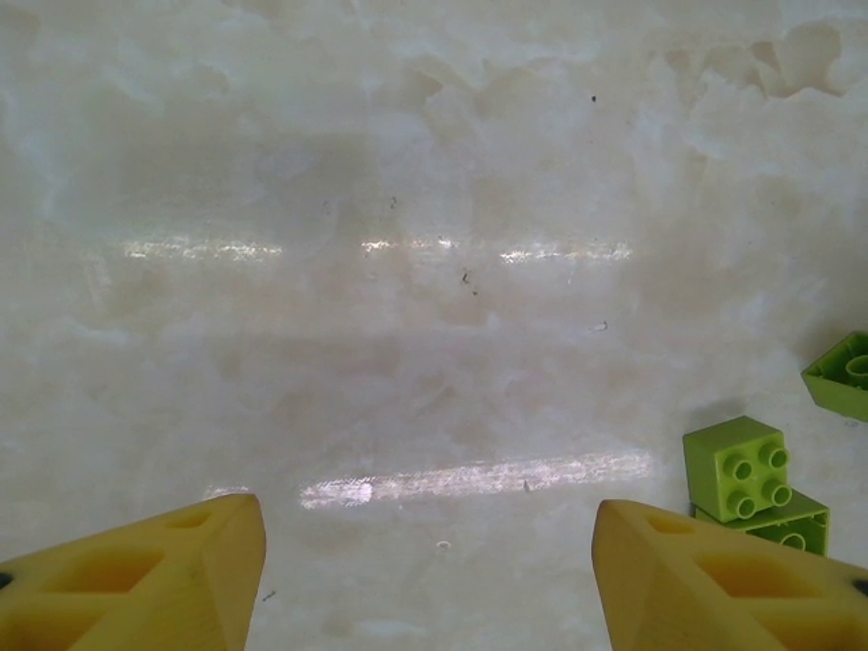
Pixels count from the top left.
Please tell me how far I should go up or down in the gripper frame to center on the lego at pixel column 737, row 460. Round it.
The gripper's vertical error to the lego at pixel column 737, row 460, expressed in its own frame, is 6cm down.
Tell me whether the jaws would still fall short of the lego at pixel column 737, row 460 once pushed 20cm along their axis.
no
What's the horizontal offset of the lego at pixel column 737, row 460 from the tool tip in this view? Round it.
The horizontal offset in the image from the tool tip to the lego at pixel column 737, row 460 is 12cm right.
